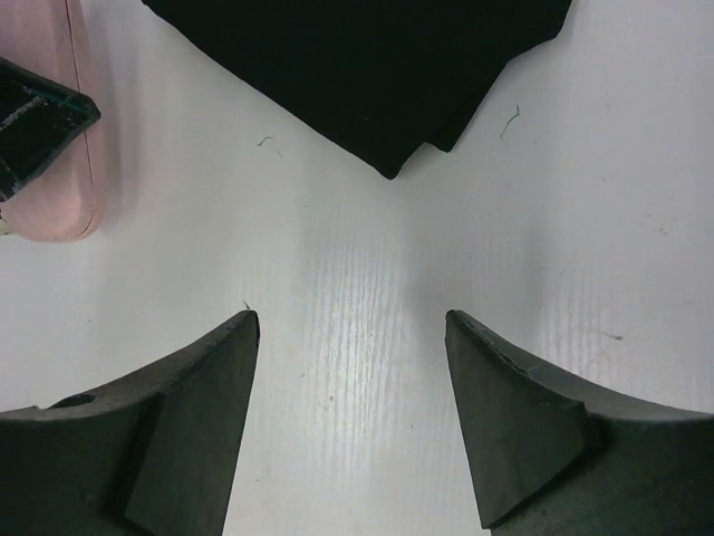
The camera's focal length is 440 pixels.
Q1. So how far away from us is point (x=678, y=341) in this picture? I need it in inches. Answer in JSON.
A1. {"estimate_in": 7.3}

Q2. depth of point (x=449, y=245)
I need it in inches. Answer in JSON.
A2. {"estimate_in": 8.6}

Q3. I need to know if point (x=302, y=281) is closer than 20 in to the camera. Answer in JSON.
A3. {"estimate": true}

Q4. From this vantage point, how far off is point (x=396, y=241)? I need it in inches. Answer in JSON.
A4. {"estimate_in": 8.9}

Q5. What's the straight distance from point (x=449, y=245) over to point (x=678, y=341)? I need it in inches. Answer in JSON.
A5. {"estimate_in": 4.2}

